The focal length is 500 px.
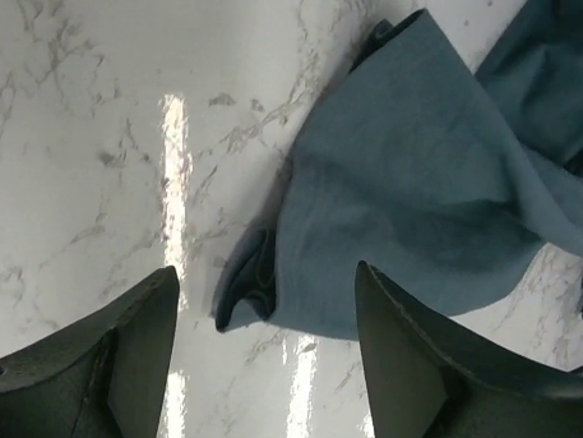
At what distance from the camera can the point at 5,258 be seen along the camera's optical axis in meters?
0.22

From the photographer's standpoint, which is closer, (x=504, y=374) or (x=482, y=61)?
(x=504, y=374)

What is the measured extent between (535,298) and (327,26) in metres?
0.35

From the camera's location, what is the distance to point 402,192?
330mm

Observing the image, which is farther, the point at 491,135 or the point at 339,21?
the point at 491,135

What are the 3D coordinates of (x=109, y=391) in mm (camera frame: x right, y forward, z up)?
(-32, 85, -30)

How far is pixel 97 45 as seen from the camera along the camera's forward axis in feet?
0.70

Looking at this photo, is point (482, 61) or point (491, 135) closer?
point (491, 135)

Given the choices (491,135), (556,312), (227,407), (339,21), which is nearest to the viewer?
(339,21)

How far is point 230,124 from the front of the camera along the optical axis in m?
0.26

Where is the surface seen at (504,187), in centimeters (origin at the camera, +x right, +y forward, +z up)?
(14.0, 33.4, 2.1)

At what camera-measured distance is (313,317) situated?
0.948ft

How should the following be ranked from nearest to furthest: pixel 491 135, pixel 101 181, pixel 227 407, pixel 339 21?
pixel 101 181 → pixel 339 21 → pixel 491 135 → pixel 227 407

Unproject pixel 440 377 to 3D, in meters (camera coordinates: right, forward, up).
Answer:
(0.022, 0.076, -0.024)

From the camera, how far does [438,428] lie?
78 mm

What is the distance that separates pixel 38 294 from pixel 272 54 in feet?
0.55

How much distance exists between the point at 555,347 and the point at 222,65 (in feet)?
1.60

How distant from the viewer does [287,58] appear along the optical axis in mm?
265

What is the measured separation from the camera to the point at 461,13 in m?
0.32

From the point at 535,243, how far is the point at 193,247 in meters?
0.25

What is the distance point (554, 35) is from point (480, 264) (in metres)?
0.17

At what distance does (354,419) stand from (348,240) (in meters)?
0.19

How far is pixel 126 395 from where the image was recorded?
0.313 feet
